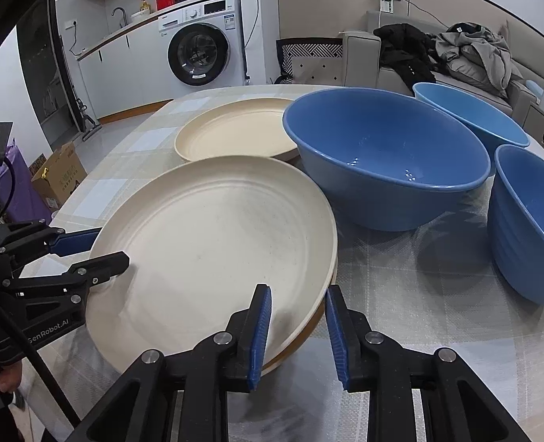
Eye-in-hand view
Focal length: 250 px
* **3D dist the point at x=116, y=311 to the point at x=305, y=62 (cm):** 239
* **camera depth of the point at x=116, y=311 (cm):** 15
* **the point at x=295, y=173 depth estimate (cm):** 19
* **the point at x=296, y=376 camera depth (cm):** 14
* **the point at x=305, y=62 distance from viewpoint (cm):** 192
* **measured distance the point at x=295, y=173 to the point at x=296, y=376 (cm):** 15
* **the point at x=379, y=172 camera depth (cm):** 24
